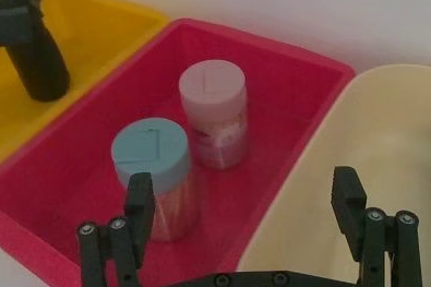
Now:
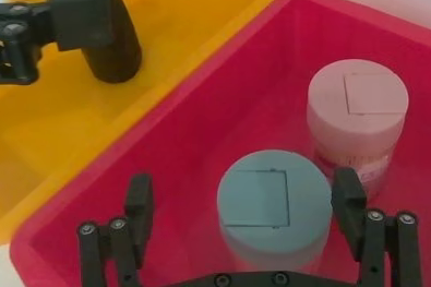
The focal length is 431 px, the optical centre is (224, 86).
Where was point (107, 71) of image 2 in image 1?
[40, 92]
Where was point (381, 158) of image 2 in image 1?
[233, 125]
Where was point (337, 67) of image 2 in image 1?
[200, 65]
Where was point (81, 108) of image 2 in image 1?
[19, 122]
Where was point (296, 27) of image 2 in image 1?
[184, 47]
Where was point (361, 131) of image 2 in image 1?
[211, 102]
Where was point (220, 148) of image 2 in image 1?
hidden
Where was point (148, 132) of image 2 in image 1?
[69, 120]
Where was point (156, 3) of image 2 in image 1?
[81, 40]
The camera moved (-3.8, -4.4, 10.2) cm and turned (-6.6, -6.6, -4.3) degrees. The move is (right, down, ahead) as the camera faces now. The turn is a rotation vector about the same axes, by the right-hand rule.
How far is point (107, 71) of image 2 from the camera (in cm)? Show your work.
In image 1: (40, 92)
Lens distortion: small
Without the rotation = (40, 92) rotated by (6.6, 6.6, 4.3) degrees = (97, 31)
Shift in y = 31 - 71 = -40 px
Pixels from centre = 31 - 86 = -55 px
Depth = (focal length · move down - pixels from centre · move ahead) / shift = (431 · (-4.4) - (-55) · 10.2) / (-40) = (-1896.4 - (-561)) / (-40) = -1335.4 / (-40) = 33.4 cm
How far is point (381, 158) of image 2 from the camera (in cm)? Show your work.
In image 1: (233, 125)
Lens distortion: small
Without the rotation = (233, 125) rotated by (6.6, 6.6, 4.3) degrees = (282, 78)
Shift in x = 282 - 381 = -99 px
Pixels from centre = 282 - 224 = 58 px
Depth = (focal length · move right - pixels from centre · move ahead) / shift = (431 · (-3.8) - 58 · 10.2) / (-99) = (-1637.8 - 591.6) / (-99) = -2229.4 / (-99) = 22.5 cm
